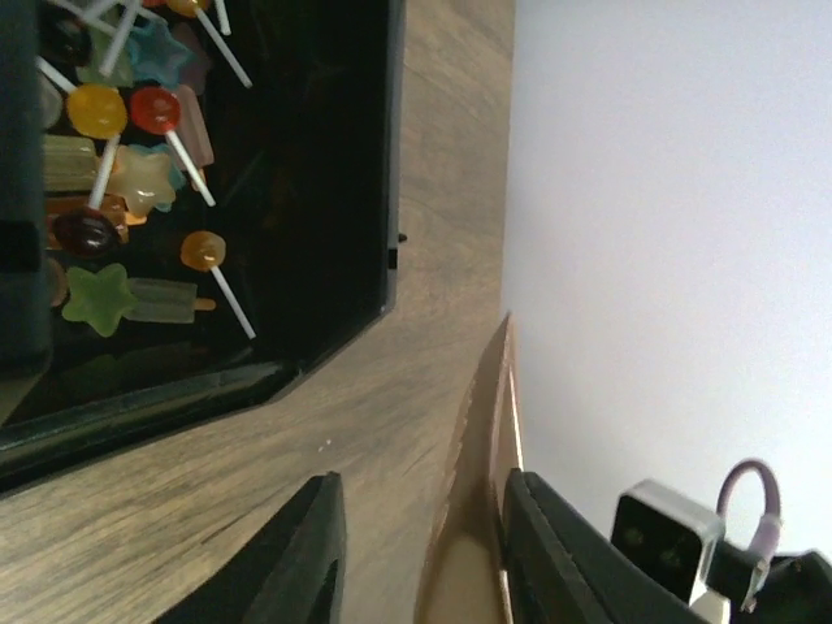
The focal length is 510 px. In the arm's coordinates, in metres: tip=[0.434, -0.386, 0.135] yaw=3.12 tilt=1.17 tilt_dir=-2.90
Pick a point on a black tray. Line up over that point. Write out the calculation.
Black tray: pixel (304, 172)
Going straight down, the gripper lands at: (424, 502)
Error right in the image: about 0.075 m, after correcting for the viewing angle (in raw pixels, the point is left of the landing spot)
Error up in the image: about 0.068 m
Image right, in the arm's axes = (cos(yaw), sin(yaw)) = (cos(3.12), sin(3.12)) = (-1.000, 0.022)
Image up, in the arm's axes = (-sin(yaw), cos(yaw)) = (-0.022, -1.000)
Move = error right * image right + error up * image up = 0.075 * (-1.000, 0.022) + 0.068 * (-0.022, -1.000) = (-0.076, -0.066) m
New position = tip + move = (0.434, -0.386) + (-0.076, -0.066) = (0.358, -0.452) m
Length of the move = sqrt((-0.076)^2 + (-0.066)^2) = 0.101 m
Already lined up (within 0.02 m)? 0.101 >= 0.02, so no
